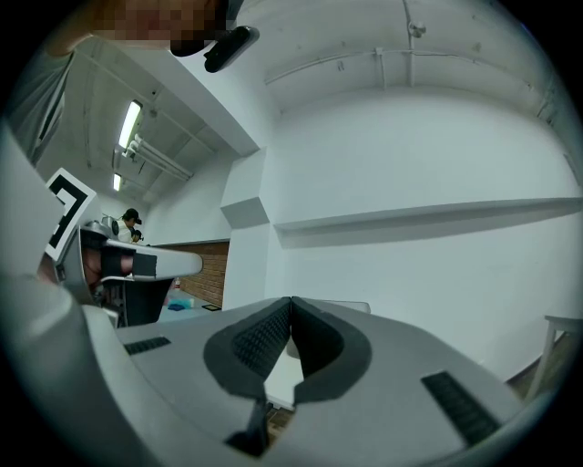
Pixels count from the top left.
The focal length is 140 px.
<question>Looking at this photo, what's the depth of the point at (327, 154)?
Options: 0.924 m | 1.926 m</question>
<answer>0.924 m</answer>
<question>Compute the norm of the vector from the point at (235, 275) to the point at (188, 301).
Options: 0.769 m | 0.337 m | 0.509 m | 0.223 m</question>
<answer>0.509 m</answer>
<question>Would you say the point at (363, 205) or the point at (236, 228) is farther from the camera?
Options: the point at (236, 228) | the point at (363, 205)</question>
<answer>the point at (236, 228)</answer>
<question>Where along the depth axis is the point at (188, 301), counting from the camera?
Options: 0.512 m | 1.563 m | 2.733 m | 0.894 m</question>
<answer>0.894 m</answer>
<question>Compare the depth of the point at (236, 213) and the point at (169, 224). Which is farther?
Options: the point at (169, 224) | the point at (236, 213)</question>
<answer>the point at (169, 224)</answer>
